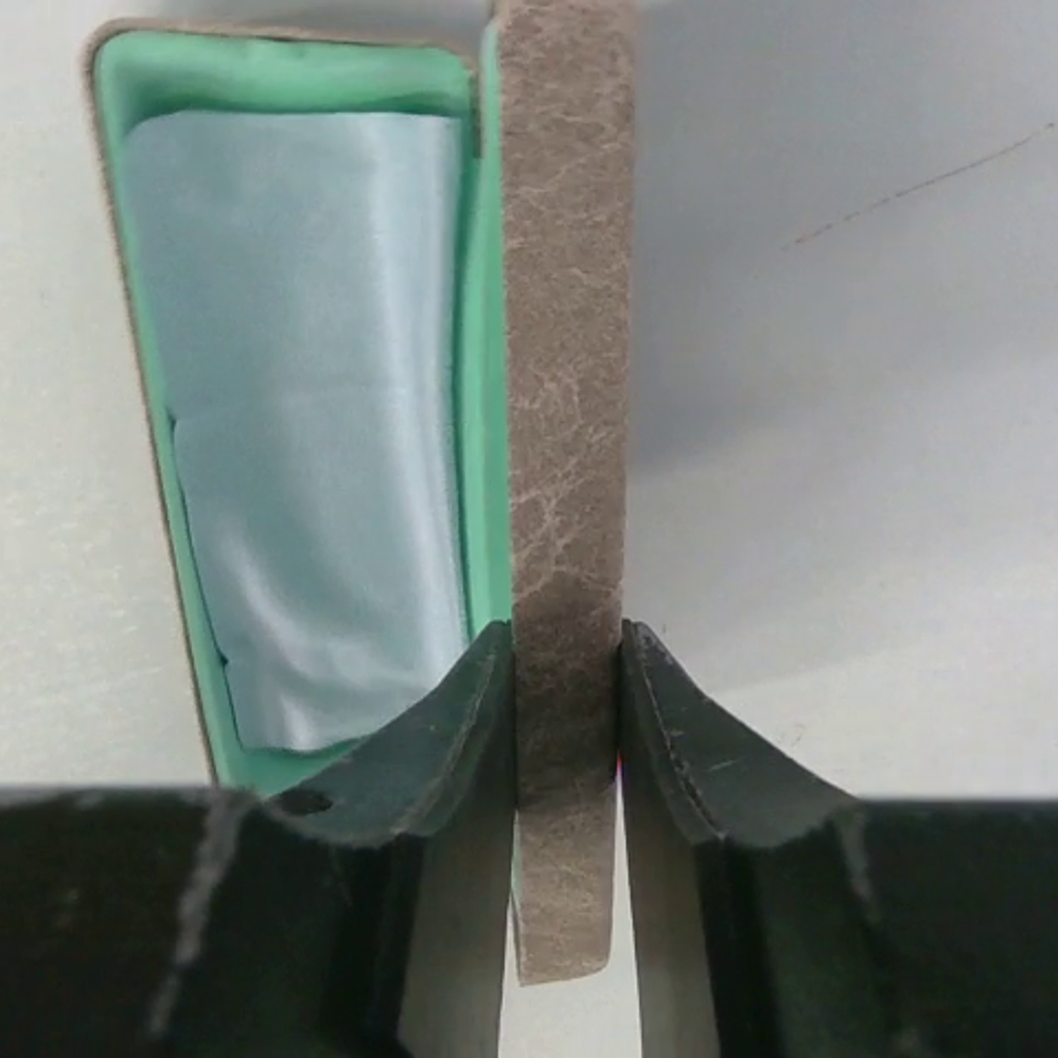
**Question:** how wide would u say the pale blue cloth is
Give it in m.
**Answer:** ~0.062 m

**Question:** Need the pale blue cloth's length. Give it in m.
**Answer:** ~0.146 m

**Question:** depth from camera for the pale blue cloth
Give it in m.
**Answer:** ~0.180 m

